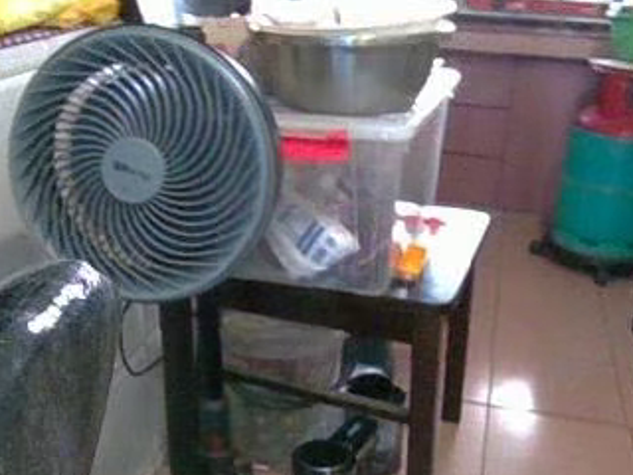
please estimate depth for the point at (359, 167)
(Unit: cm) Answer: Approximately 99.8 centimetres
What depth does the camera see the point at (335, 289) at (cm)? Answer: Approximately 106.3 centimetres
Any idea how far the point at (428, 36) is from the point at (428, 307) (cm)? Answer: Approximately 34.0 centimetres
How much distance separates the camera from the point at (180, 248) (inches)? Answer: Approximately 28.9 inches
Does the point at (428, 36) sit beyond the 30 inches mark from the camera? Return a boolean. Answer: True
